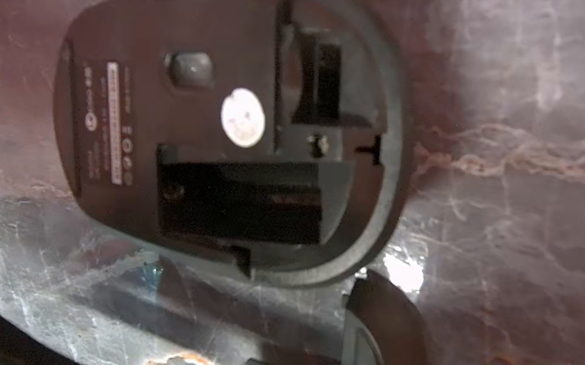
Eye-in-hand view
Query: Which is at a greater distance from the camera, the surface at x=228, y=113 or the surface at x=113, y=174?
Result: surface at x=113, y=174
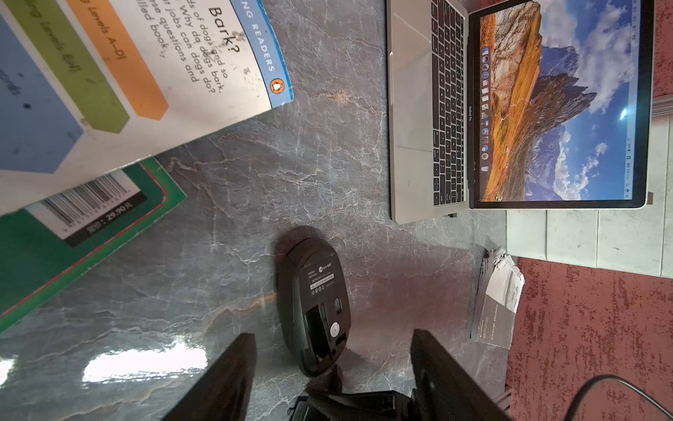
Query: Which is at a greater distance from the camera, the surface at x=459, y=125 or the surface at x=238, y=100?
Result: surface at x=459, y=125
